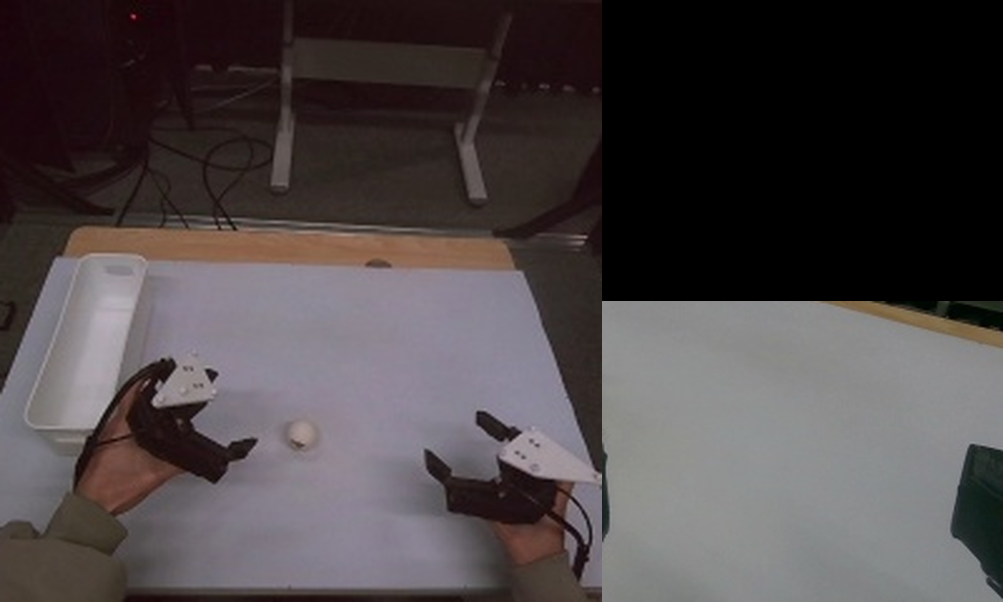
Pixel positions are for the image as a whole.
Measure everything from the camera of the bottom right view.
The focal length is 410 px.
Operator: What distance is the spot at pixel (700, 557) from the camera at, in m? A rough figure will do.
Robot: Roughly 0.18 meters.
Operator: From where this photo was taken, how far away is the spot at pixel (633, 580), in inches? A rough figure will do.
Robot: Roughly 7 inches.
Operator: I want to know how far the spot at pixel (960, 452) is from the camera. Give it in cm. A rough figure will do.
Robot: Roughly 27 centimeters.
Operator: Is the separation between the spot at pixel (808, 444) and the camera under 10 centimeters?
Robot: No.
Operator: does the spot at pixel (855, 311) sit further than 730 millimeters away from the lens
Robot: No.
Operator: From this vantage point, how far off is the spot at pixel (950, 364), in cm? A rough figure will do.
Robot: Roughly 36 centimeters.
